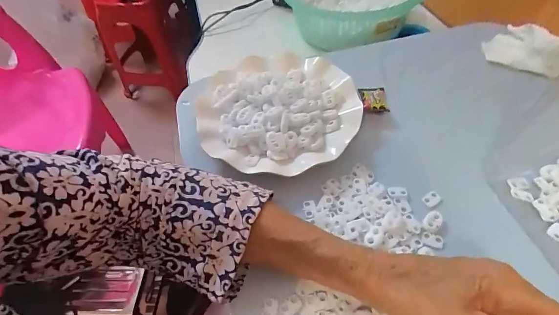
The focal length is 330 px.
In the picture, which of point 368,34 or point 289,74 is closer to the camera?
point 289,74

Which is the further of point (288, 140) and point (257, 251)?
point (288, 140)

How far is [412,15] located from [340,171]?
1.517 feet

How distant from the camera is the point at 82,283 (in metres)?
0.818

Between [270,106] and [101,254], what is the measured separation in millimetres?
221

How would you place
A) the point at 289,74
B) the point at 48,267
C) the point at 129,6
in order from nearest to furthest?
1. the point at 48,267
2. the point at 289,74
3. the point at 129,6

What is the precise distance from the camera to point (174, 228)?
0.272 metres

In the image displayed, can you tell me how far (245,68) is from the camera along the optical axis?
0.441 meters

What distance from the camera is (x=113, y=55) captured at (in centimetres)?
179.9

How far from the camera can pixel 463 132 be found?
1.213 feet

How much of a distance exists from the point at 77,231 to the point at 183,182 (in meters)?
0.084

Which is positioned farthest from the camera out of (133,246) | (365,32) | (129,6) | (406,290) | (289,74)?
(129,6)

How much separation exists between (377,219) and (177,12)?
2.405 m

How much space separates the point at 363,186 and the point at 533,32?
337 millimetres

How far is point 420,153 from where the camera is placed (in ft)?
1.156

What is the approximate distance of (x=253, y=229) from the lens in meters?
0.259

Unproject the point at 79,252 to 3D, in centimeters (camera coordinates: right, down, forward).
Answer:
(-15.3, 7.3, 25.3)

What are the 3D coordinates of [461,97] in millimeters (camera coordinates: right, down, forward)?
(219, -72, 398)

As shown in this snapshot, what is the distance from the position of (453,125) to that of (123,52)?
2.025 metres

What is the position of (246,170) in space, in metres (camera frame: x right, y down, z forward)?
(-0.034, 0.014, 0.333)

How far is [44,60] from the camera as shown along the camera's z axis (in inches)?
42.41

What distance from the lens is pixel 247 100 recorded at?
392 mm
